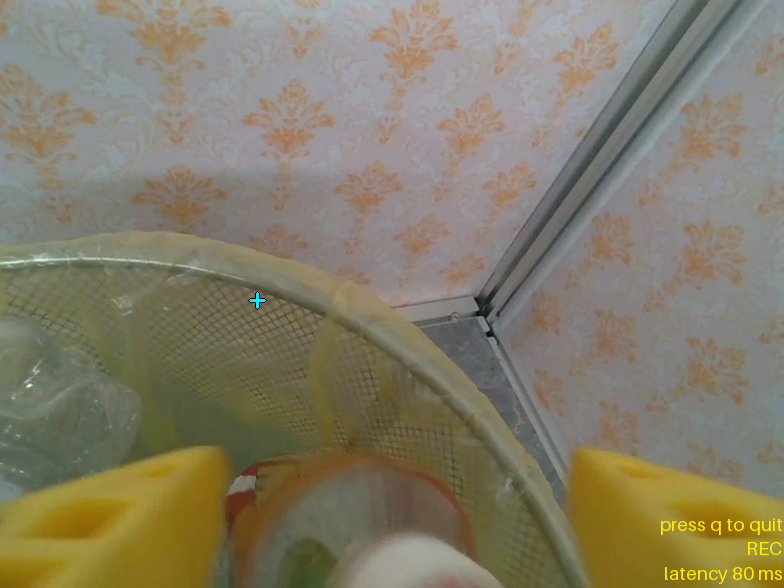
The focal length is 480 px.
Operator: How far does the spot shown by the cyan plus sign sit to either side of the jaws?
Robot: 1.9 inches left
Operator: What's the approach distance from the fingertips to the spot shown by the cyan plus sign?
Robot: roughly 2.9 inches
